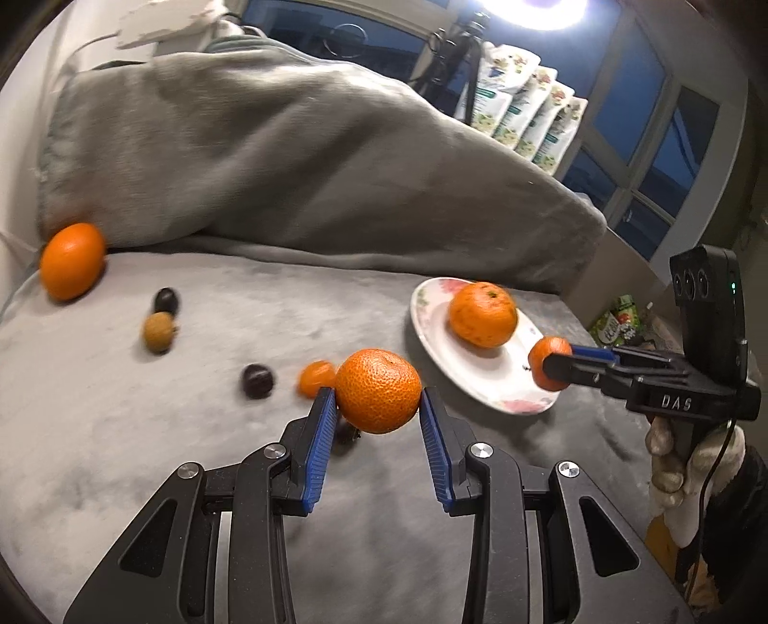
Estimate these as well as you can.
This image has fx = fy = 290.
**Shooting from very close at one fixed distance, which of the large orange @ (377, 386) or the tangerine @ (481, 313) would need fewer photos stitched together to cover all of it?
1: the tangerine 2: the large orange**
2

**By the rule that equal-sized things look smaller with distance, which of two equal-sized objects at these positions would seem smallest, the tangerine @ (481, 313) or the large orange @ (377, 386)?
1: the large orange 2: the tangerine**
2

